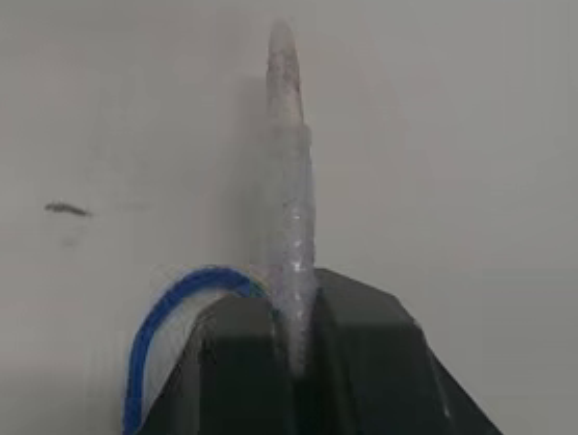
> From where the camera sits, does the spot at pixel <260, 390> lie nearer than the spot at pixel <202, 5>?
yes
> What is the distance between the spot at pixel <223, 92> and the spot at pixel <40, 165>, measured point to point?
As the crow flies, the spot at pixel <223, 92> to the spot at pixel <40, 165> is 28 mm.
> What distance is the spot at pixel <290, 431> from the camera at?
Seen from the camera, the spot at pixel <290, 431> lies at a depth of 67 mm.
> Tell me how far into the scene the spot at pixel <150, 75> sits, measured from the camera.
The estimated depth of the spot at pixel <150, 75> from the camera is 117 mm.
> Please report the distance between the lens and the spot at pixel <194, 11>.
In this image, the depth of the spot at pixel <194, 11> is roughly 123 mm.
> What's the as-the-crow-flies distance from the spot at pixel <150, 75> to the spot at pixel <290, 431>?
The distance of the spot at pixel <150, 75> from the spot at pixel <290, 431> is about 66 mm.
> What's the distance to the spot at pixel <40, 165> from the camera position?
The distance between the camera and the spot at pixel <40, 165> comes out to 109 mm.
